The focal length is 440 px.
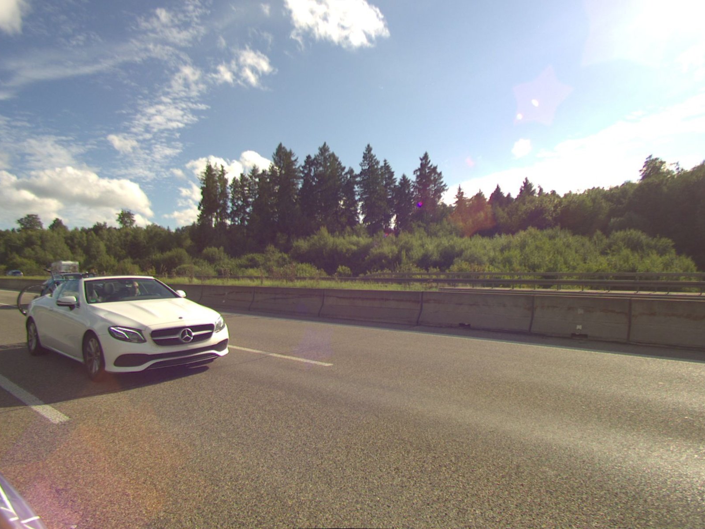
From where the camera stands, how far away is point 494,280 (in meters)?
33.2

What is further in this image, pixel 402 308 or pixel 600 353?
pixel 402 308

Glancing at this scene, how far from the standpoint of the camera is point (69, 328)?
6.78 m

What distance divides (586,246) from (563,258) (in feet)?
35.0

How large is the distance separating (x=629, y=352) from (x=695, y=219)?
91507 mm

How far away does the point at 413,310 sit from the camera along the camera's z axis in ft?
37.5

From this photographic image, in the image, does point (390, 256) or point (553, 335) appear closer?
point (553, 335)

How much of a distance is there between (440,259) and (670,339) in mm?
59888

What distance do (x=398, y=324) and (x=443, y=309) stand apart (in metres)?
1.29

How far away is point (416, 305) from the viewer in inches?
449

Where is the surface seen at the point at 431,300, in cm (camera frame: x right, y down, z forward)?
(199, 87, 1113)

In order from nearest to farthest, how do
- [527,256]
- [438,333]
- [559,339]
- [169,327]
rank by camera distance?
[169,327] → [559,339] → [438,333] → [527,256]

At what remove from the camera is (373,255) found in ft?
251

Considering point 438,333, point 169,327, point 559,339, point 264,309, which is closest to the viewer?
point 169,327

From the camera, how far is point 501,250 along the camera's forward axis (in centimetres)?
7307

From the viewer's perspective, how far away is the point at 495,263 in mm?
65297

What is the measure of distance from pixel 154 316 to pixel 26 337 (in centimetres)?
248

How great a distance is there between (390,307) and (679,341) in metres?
6.22

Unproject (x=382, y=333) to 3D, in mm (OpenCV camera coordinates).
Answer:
(699, 1572, 10364)

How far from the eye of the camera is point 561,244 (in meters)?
71.0

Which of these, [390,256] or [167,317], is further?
[390,256]

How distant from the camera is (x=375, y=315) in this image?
1206 centimetres

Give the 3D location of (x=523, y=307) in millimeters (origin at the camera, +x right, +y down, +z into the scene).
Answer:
(3723, 904, 9643)
